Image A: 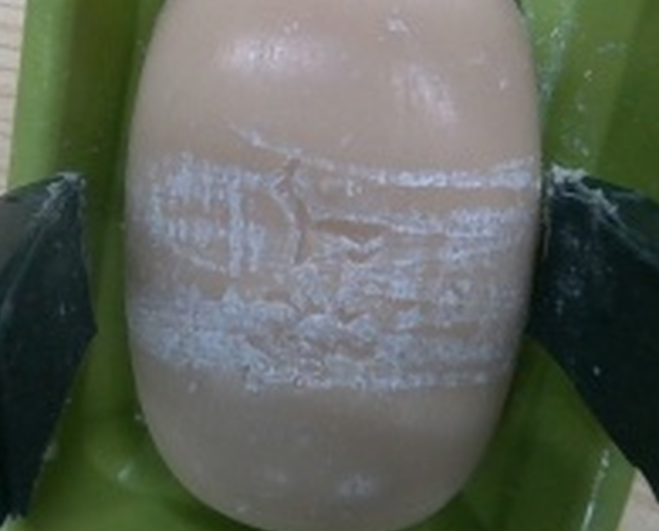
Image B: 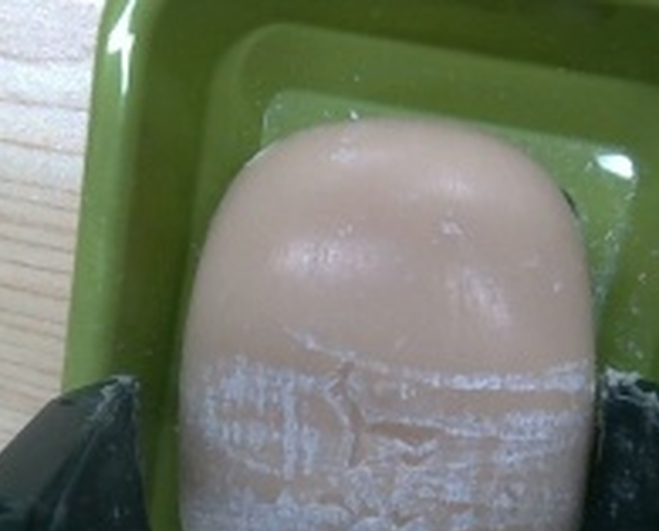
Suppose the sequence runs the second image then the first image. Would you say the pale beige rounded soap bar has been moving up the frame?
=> Yes.
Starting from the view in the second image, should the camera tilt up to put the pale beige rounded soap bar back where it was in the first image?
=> No.
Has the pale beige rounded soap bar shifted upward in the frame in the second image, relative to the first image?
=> No.
